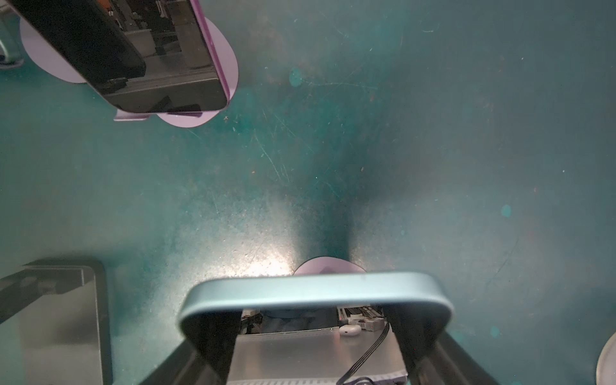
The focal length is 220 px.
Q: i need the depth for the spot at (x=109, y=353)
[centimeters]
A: I'd estimate 19.6 cm.
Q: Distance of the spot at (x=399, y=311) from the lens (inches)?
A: The depth is 2.7 in.
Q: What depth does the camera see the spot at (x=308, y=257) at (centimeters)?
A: Roughly 19.1 cm from the viewpoint.
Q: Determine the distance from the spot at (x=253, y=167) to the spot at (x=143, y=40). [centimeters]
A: Roughly 10.1 cm.
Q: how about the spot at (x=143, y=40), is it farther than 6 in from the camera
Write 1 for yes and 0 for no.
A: 0
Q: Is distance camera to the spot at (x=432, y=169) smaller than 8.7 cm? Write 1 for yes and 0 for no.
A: 0
